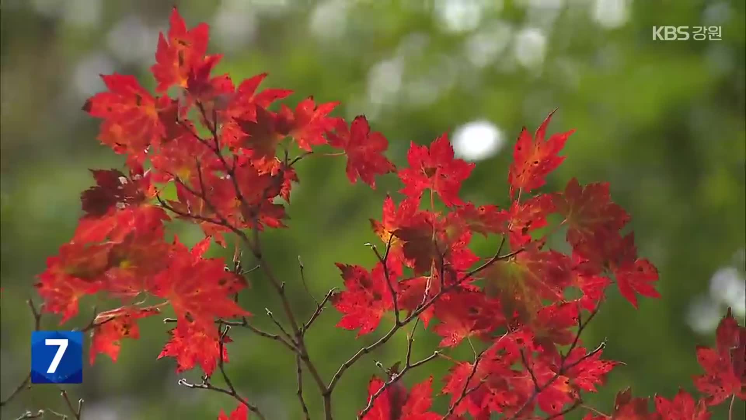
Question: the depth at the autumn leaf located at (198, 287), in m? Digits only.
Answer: 0.827

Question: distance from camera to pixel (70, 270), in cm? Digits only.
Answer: 81.5

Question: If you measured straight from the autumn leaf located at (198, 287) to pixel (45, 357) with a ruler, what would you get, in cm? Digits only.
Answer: 30.5

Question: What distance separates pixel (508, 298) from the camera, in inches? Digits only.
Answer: 33.6

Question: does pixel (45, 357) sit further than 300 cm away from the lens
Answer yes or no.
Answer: no

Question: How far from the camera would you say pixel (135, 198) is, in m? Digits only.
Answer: 0.853

